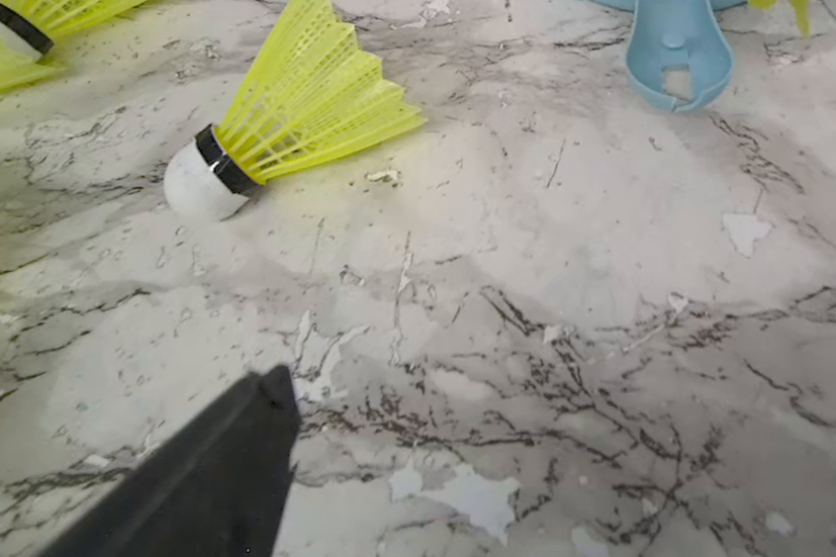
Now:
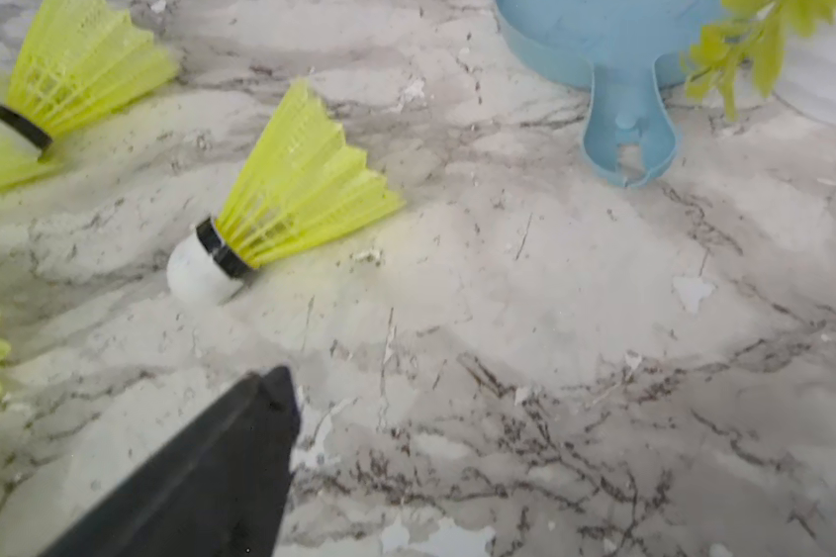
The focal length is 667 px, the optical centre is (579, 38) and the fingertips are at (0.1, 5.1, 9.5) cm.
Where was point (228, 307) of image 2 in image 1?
[231, 223]
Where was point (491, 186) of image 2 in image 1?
[520, 108]
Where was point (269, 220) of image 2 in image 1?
[274, 130]
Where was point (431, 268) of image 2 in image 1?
[453, 193]
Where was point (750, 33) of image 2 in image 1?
out of view
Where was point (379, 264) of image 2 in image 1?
[396, 186]
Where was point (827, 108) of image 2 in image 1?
out of view
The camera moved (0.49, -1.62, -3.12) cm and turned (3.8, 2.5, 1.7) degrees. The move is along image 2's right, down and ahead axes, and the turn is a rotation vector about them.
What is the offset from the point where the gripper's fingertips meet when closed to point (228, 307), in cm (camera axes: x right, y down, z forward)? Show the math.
In image 1: (231, 223)
Lens distortion: small
Without the rotation = (231, 223) rotated by (-3.8, -2.5, -1.7) degrees = (192, 288)
Parallax in x = 192 - 228 = -36 px
Pixels from centre = 192 - 579 = -387 px
Depth = (focal length * move right - pixels from centre * move ahead) / parallax = (667 * 0.49 - (-387) * (-3.12)) / (-36) = (326.83 - 1207.44) / (-36) = -880.61 / (-36) = 24.5 cm
Right of the camera ≈ -13.0 cm
Down from the camera ≈ 9.2 cm
From the fingertips = (right, down, depth) - fingertips = (-13.0, 9.2, 24.5) - (0.1, 5.1, 9.5) = (-13.1, 4.1, 15.0) cm
Would closing now pinch that exact spot? no
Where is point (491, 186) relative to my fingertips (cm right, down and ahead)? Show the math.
In image 1: (520, 108)
Lens distortion: small, but non-square pixels can throw off triangulation
Depth by eye ≈ 28.8 cm
Right of the camera ≈ -3.8 cm
Down from the camera ≈ 6.0 cm
From the fingertips = (right, down, depth) - fingertips = (-3.8, 6.0, 28.8) - (0.1, 5.1, 9.5) = (-3.9, 0.9, 19.3) cm
Would closing now pinch that exact spot? no
